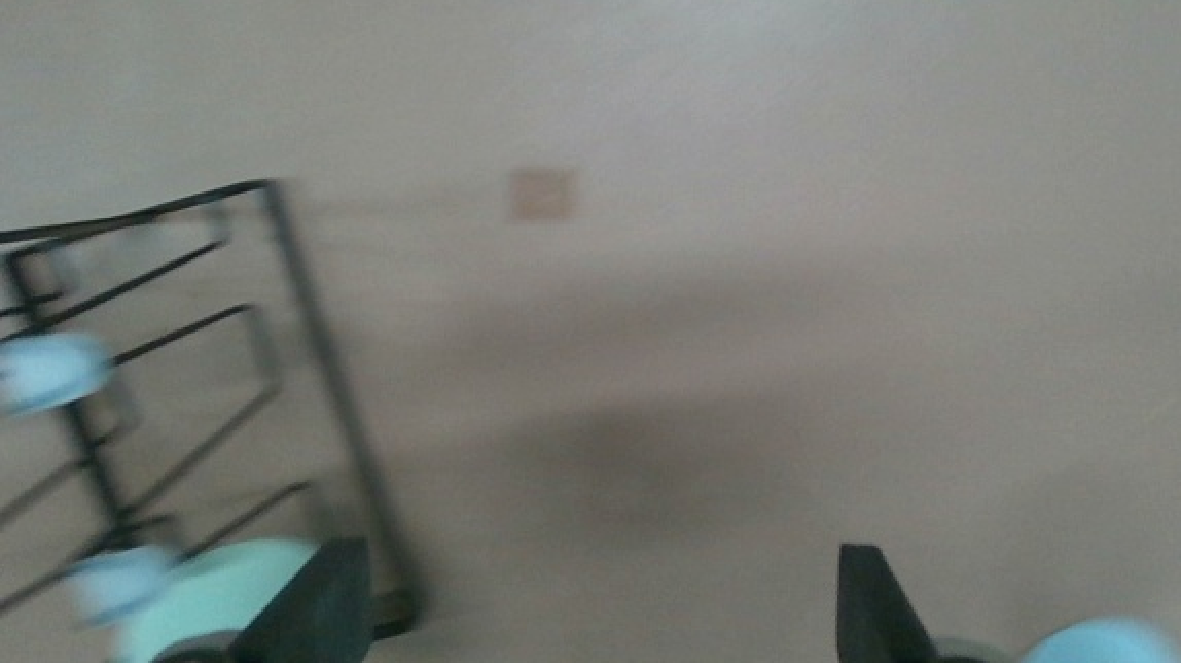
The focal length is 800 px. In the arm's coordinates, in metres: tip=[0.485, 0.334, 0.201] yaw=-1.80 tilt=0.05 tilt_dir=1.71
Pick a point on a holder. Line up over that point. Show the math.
Holder: at (309, 371)
Going straight down, the gripper lands at: (655, 341)
Offset right in the picture ≈ -0.164 m
Offset up in the picture ≈ -0.015 m
Picture right, in the arm's axes = (cos(yaw), sin(yaw)) = (cos(-1.80), sin(-1.80)) = (-0.227, -0.974)
Picture up, in the arm's axes = (-sin(yaw), cos(yaw)) = (0.974, -0.227)
Move = offset right × picture right + offset up × picture up = -0.164 × (-0.227, -0.974) + (-0.015) × (0.974, -0.227) = (0.023, 0.163) m
New position = tip + move = (0.485, 0.334) + (0.023, 0.163) = (0.508, 0.497) m
Distance to move = √(0.023² + 0.163²) = 0.165 m
Already lined up (within 0.02 m)? 0.165 ≥ 0.02, so no
